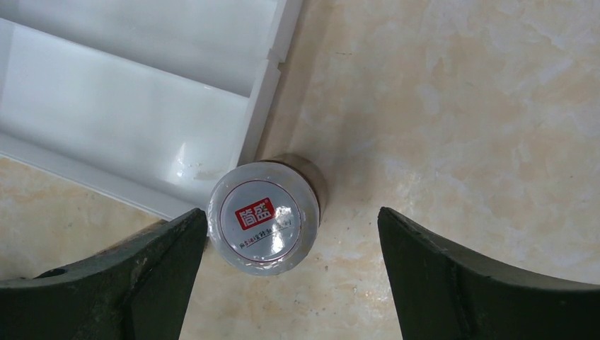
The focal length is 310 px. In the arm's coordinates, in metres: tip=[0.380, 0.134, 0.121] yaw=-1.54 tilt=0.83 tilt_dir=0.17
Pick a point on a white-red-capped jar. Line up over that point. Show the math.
White-red-capped jar: at (267, 198)
Where the gripper would land: (294, 211)
Offset right in the image ≈ -0.014 m
Offset up in the image ≈ 0.006 m
Image right, in the arm's axes = (cos(yaw), sin(yaw)) = (cos(-1.54), sin(-1.54)) = (0.031, -1.000)
Image up, in the arm's axes = (-sin(yaw), cos(yaw)) = (1.000, 0.031)
Move = offset right × image right + offset up × image up = -0.014 × (0.031, -1.000) + 0.006 × (1.000, 0.031) = (0.006, 0.014) m
Goal = tip + move = (0.380, 0.134) + (0.006, 0.014) = (0.386, 0.148) m
Length of the move = √(0.006² + 0.014²) = 0.015 m
Lined up already (within 0.02 m)? 0.015 < 0.02, so yes
